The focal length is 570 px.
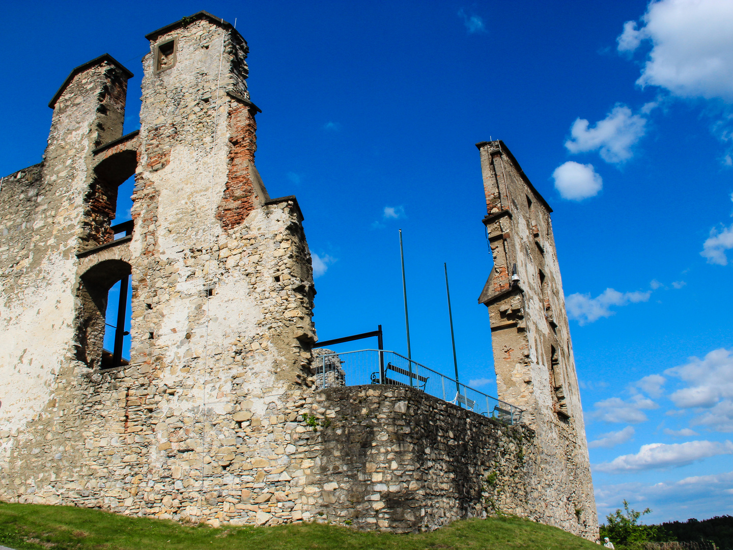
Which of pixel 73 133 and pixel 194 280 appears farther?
pixel 73 133

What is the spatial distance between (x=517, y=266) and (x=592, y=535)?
28.7 ft

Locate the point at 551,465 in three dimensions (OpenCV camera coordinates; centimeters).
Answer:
(498, 513, 1532)

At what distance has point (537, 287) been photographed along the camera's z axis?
60.5ft

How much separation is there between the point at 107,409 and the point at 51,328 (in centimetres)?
299

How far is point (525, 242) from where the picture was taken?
1863 cm

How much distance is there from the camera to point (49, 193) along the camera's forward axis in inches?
592

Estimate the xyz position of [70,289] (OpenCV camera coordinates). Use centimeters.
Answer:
(-691, 34, 1346)

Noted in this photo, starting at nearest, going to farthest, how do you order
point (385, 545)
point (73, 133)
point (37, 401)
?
point (385, 545), point (37, 401), point (73, 133)

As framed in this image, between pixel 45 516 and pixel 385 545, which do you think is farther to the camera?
pixel 45 516

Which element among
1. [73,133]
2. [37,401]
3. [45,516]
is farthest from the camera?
[73,133]

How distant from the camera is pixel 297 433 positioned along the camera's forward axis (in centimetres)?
980

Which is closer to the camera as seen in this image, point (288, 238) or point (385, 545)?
point (385, 545)

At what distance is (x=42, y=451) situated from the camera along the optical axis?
1220 cm

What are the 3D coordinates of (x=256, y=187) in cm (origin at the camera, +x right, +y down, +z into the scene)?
(-229, -182, 1191)

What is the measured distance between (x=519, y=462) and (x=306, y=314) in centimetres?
646

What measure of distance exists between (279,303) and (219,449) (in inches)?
112

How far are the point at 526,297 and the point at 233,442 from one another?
30.8 feet

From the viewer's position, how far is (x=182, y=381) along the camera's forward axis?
439 inches

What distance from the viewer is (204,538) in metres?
9.33

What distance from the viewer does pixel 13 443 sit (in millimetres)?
12736

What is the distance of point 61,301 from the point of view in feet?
44.3

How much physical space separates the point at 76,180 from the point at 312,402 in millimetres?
9280
